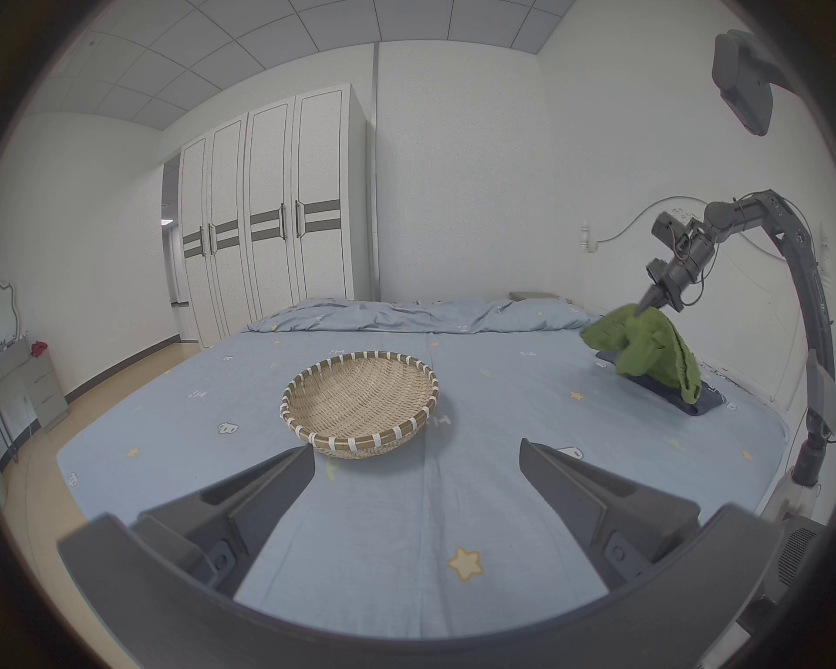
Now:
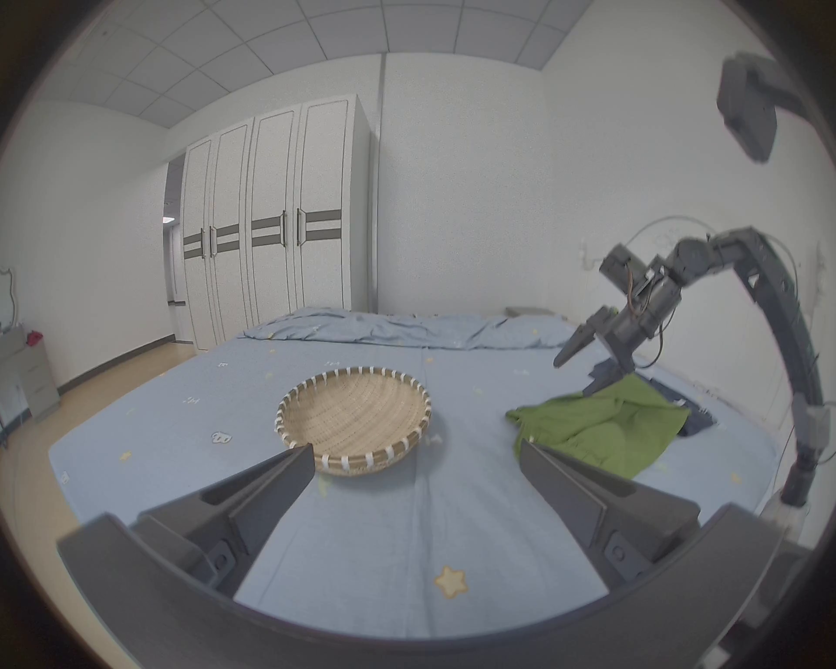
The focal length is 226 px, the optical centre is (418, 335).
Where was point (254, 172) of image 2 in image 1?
[251, 167]
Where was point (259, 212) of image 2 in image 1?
[258, 207]
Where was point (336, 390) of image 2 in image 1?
[341, 375]
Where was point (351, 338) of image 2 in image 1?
[355, 326]
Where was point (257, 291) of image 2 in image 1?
[260, 285]
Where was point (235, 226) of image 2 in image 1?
[234, 222]
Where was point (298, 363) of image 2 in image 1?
[303, 352]
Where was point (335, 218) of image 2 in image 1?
[334, 208]
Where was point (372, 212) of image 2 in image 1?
[371, 201]
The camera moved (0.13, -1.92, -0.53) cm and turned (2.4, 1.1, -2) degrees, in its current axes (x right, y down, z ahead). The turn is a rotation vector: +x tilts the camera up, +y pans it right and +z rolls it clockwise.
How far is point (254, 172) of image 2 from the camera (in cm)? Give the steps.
Same point in image 1: (251, 167)
Lens distortion: too large to triangulate
Depth: about 113.4 cm
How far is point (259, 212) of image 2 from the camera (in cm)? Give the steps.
Same point in image 1: (258, 207)
Lens distortion: too large to triangulate
Depth: about 122.1 cm
